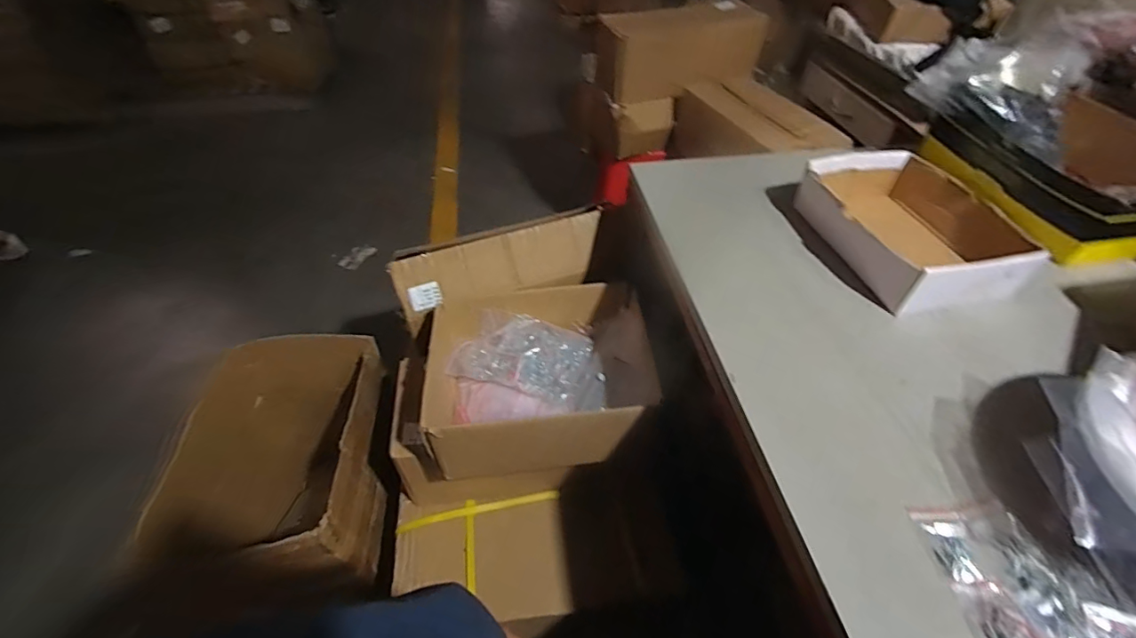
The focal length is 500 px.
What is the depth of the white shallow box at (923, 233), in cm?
63.8
